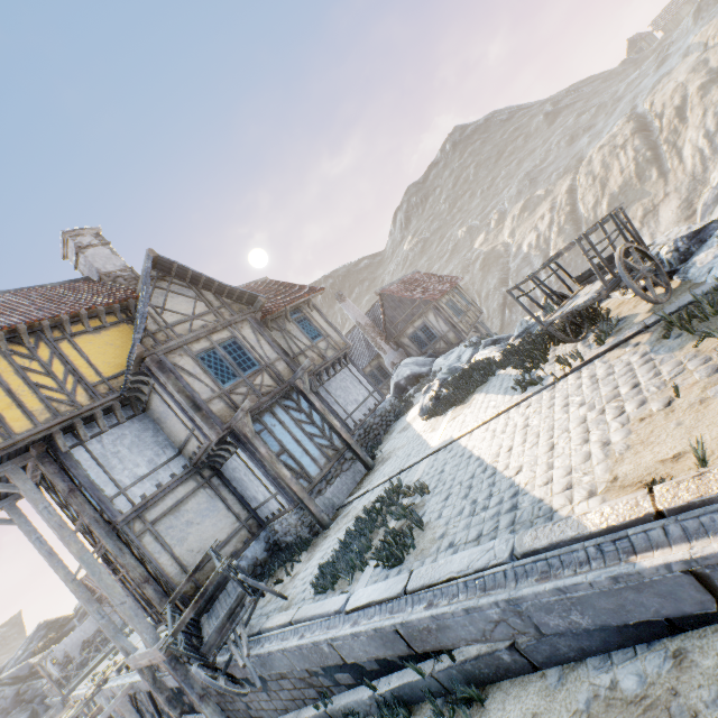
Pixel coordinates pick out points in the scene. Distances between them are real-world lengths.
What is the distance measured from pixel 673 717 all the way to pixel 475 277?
6235cm

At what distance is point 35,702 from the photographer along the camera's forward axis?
3312cm

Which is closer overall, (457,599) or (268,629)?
(457,599)

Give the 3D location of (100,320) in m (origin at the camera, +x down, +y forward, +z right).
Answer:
(-1.27, 11.75, -8.46)

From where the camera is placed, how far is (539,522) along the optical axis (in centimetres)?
398

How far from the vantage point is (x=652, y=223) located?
1356 inches

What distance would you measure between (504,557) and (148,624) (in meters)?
9.55

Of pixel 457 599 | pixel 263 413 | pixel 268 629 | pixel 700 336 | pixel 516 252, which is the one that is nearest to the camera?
pixel 457 599

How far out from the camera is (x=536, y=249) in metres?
48.8

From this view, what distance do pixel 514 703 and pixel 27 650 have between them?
60160 mm

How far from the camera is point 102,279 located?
1430 cm

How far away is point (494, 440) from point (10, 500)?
45.0 feet

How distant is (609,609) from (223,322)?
11937mm

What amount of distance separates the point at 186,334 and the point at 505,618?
428 inches

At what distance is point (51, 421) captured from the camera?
936cm

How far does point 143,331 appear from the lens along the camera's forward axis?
9.89m

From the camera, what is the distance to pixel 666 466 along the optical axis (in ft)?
10.9

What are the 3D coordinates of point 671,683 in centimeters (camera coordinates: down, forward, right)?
(231, 256, 223)

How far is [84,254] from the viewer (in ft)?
46.9

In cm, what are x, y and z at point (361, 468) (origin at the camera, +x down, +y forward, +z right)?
(377, 1238, 10)

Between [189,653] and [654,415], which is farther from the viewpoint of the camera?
[189,653]

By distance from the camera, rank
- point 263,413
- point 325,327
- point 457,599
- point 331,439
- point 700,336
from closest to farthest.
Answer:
point 457,599 < point 700,336 < point 263,413 < point 331,439 < point 325,327

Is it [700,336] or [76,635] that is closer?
[700,336]
